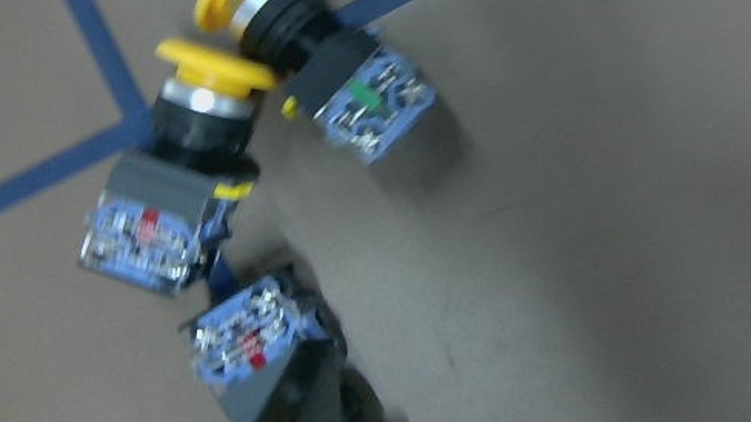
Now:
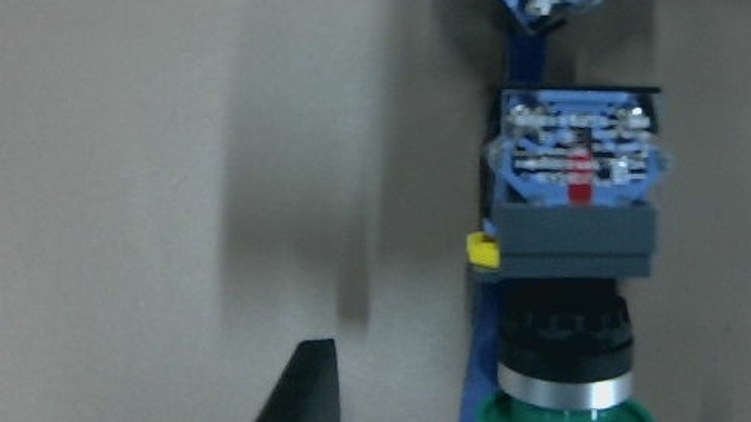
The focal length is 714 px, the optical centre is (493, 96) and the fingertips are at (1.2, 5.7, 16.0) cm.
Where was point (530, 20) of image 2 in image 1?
[171, 285]
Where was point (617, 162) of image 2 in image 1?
[265, 330]
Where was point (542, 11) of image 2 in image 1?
[175, 275]
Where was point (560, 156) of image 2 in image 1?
[232, 348]
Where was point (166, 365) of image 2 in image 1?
out of view
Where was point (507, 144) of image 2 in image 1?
[197, 362]
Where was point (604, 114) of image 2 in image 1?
[242, 309]
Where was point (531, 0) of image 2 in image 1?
[164, 275]
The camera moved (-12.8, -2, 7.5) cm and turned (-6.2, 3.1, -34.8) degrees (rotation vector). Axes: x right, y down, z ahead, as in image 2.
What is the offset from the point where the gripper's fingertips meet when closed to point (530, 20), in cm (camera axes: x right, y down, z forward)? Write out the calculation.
In image 1: (171, 285)
Lens distortion: small
With the camera's turn undone = (171, 285) rotated by (6.2, -3.1, 34.8) degrees = (99, -18)
Shift in x = 99 - 530 = -431 px
Pixels from centre = 99 - 493 = -394 px
Depth = (focal length · move right - pixels from centre · move ahead) / shift = (714 · (-12.8) - (-394) · 7.5) / (-431) = (-9139.2 - (-2955)) / (-431) = -6184.2 / (-431) = 14.3 cm
Right of the camera = (x - centre x) · depth / focal length = (530 - 493) · 14.3 / 714 = 0.7 cm
Down from the camera = (y - centre y) · depth / focal length = (20 - 96) · 14.3 / 714 = -1.5 cm
From the fingertips = (right, down, depth) - fingertips = (0.7, -1.5, 14.3) - (1.2, 5.7, 16.0) = (-0.5, -7.2, -1.7) cm
Between the fingers? no
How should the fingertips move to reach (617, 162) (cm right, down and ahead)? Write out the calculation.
In image 1: (265, 330)
Lens distortion: small
With the camera's turn undone = (265, 330) rotated by (6.2, -3.1, 34.8) degrees = (157, 74)
Shift in x = 157 - 617 = -460 px
Pixels from centre = 157 - 493 = -336 px
Depth = (focal length · move right - pixels from centre · move ahead) / shift = (714 · (-12.8) - (-336) · 7.5) / (-460) = (-9139.2 - (-2520)) / (-460) = -6619.2 / (-460) = 14.4 cm
Right of the camera = (x - centre x) · depth / focal length = (617 - 493) · 14.4 / 714 = 2.5 cm
Down from the camera = (y - centre y) · depth / focal length = (162 - 96) · 14.4 / 714 = 1.3 cm
From the fingertips = (right, down, depth) - fingertips = (2.5, 1.3, 14.4) - (1.2, 5.7, 16.0) = (1.3, -4.4, -1.6) cm
Between the fingers? no
